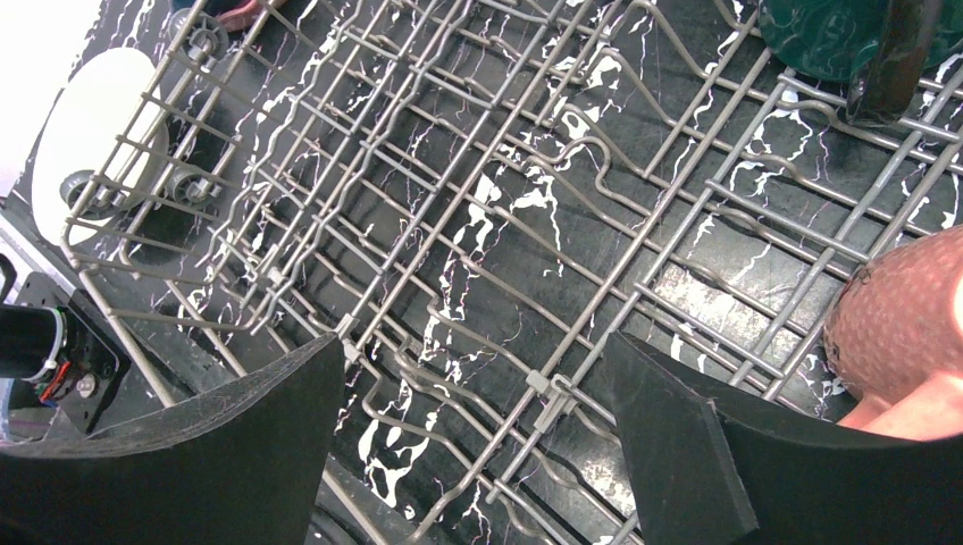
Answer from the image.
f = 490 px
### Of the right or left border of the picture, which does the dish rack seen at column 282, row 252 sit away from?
Right.

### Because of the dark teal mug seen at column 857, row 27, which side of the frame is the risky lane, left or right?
Right.

